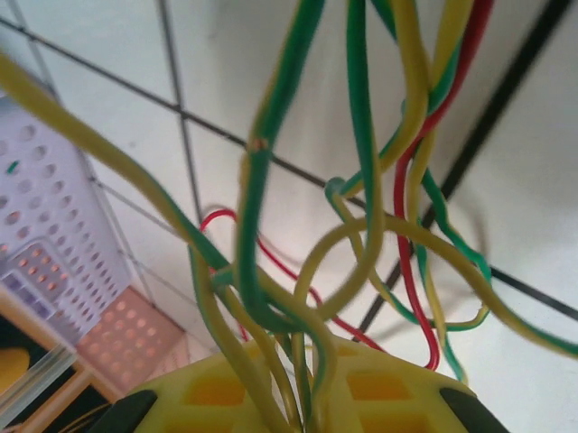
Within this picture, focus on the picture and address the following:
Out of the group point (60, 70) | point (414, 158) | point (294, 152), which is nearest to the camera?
point (414, 158)

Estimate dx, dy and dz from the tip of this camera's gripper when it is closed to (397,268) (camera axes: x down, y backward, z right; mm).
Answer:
(-17, -34, 37)

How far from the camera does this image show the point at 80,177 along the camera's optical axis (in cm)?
23.7

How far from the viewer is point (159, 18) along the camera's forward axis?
0.12 meters

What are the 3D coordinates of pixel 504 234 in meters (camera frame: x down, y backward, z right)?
(0.004, -0.094, 0.057)

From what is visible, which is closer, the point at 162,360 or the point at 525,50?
the point at 525,50

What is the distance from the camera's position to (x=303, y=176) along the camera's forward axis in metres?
0.12

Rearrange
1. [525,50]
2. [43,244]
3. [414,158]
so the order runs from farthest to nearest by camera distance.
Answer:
[43,244], [414,158], [525,50]

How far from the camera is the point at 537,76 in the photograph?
0.224 ft

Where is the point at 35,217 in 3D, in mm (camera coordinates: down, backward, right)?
(-1, -218, -157)

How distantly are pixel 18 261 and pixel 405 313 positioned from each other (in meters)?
0.23

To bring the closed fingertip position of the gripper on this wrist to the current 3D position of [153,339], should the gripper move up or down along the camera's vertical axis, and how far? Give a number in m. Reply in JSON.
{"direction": "down", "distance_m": 0.089}

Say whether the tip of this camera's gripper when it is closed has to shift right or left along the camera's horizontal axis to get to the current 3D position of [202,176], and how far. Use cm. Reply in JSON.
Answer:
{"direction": "left", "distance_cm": 4.1}

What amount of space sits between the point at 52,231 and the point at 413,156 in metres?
0.24

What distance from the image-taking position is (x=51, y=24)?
153mm

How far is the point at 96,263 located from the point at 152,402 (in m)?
0.28

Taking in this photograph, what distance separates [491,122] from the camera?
78mm

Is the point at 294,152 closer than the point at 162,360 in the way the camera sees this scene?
Yes

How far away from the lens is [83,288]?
30.0 centimetres

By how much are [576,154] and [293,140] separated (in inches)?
2.88

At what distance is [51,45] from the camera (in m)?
0.16

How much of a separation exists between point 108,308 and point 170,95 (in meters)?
0.30

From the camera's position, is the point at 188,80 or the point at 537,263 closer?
the point at 537,263

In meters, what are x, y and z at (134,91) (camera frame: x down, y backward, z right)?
(-0.055, -0.150, -0.065)

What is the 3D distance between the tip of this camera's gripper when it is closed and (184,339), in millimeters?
326

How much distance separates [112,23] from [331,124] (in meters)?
0.09

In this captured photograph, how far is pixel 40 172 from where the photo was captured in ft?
0.68
